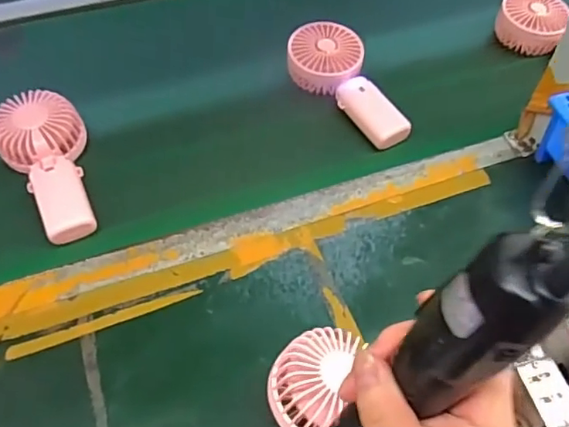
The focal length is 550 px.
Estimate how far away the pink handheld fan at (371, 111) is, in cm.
63.2
